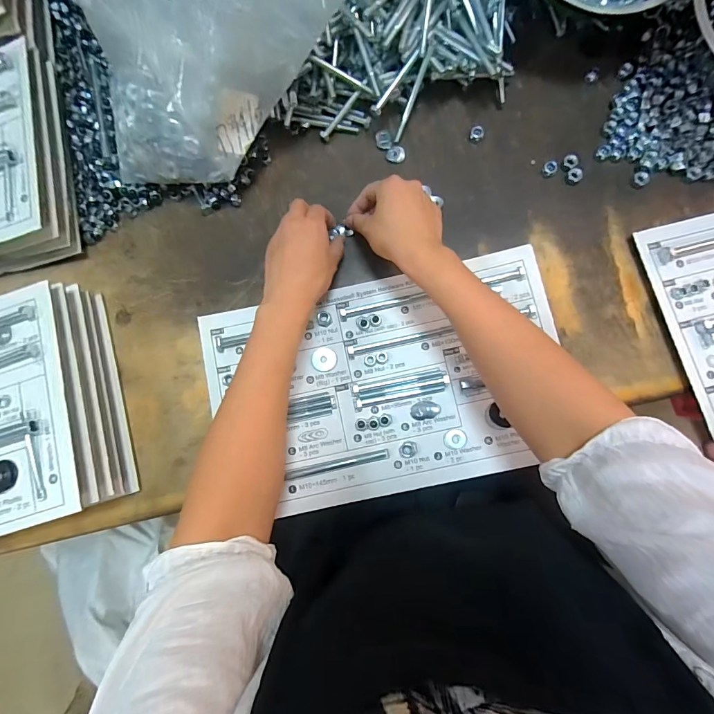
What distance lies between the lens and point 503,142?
0.47 m

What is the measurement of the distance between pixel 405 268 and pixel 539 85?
33.2cm

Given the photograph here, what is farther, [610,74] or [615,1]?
[610,74]

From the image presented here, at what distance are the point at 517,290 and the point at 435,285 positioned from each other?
0.14 meters

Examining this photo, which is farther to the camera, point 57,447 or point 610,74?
point 610,74

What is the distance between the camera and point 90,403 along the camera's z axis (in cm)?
41.1

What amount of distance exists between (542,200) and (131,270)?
508 millimetres

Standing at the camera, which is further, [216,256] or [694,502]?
[216,256]

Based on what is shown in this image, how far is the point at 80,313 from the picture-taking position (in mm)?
438

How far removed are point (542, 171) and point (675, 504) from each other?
0.39 meters

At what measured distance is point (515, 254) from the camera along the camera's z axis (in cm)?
44.5

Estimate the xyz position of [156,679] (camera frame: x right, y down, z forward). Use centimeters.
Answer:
(-11.8, 18.9, 22.6)

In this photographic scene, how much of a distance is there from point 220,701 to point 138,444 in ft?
0.99

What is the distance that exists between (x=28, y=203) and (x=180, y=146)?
0.575ft

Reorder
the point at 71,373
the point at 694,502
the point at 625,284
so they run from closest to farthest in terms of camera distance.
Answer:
the point at 694,502, the point at 71,373, the point at 625,284

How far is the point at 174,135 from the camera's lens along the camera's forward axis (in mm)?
428

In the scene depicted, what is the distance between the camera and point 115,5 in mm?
366

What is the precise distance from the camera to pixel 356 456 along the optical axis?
0.43 meters

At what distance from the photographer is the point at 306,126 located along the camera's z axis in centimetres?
48.3

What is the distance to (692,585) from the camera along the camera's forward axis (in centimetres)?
20.4

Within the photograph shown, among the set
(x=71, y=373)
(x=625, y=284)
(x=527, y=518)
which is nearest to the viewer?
(x=527, y=518)

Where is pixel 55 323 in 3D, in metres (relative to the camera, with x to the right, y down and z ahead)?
(-0.313, -0.035, 0.399)

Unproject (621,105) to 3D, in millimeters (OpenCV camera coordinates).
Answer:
(318, -302, 463)
